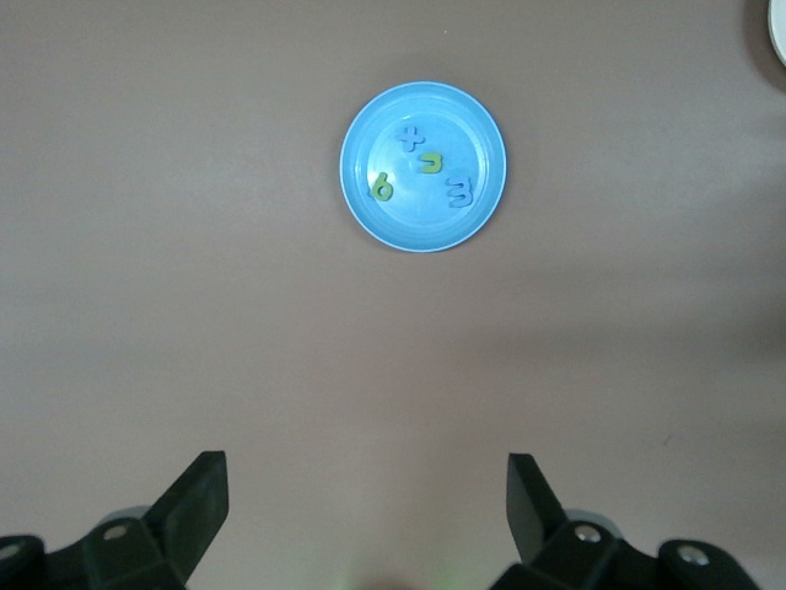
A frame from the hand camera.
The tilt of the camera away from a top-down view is 9°.
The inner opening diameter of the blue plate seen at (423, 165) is 7.3 inches.
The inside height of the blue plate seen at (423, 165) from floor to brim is 0.7 inches.
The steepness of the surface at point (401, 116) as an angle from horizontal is 10°.
